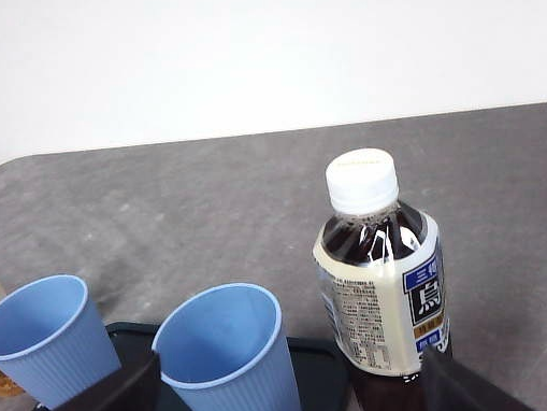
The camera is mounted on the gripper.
**Question:** What's the range from the camera to the bottle at column 378, row 250 in cm?
**Answer:** ~21.2 cm.

**Question:** hand lined up w/ the bottle at column 378, row 250 to within 2 cm?
**Answer:** No.

